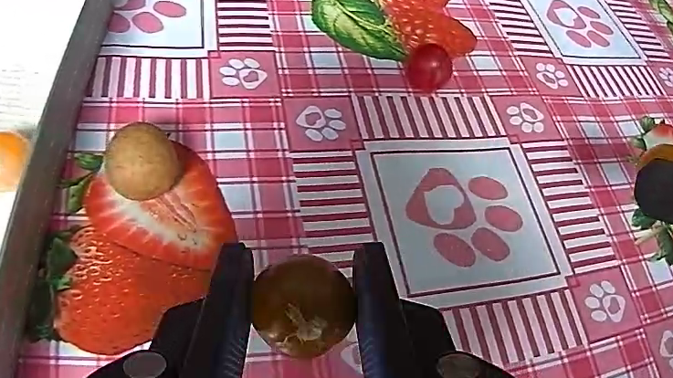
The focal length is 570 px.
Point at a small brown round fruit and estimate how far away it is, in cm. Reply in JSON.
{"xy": [305, 309], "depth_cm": 11.1}
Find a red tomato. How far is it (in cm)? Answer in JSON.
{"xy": [426, 69], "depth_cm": 24.1}
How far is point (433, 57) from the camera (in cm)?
24.1
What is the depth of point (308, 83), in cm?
24.4
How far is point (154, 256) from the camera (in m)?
0.18
